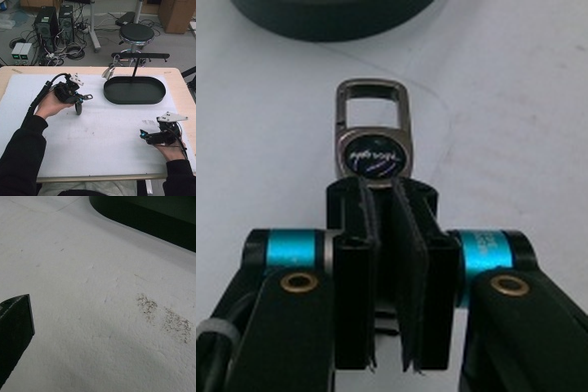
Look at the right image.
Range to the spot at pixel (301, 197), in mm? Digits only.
209
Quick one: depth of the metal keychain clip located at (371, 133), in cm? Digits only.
15.2
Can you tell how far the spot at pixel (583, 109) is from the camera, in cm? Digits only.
22.8
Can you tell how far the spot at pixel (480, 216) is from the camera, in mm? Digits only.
208
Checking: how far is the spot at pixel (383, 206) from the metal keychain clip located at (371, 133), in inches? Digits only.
1.7
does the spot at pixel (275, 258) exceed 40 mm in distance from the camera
yes
